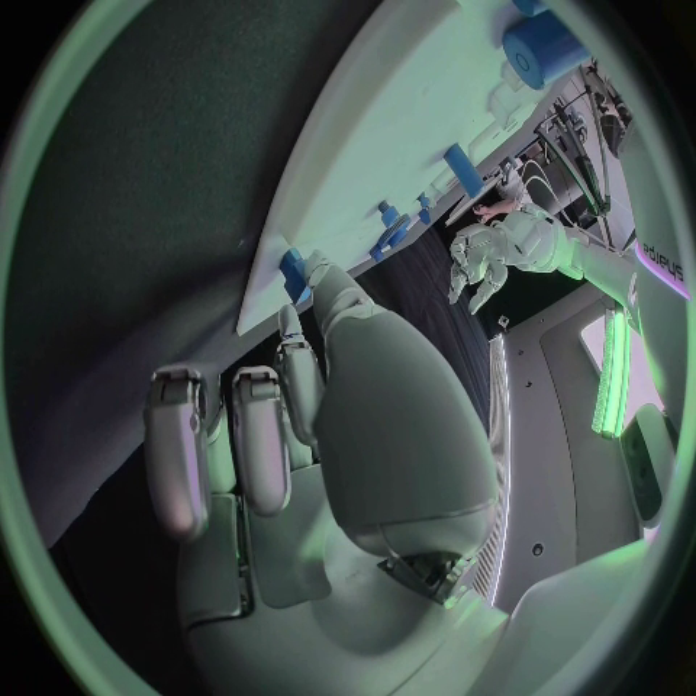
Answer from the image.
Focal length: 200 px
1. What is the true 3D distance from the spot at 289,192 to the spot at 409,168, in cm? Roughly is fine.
8 cm
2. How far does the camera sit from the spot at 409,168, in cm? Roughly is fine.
10 cm
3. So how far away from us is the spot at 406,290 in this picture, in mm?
1142 mm
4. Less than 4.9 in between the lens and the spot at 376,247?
nope
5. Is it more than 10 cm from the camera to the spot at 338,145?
nope
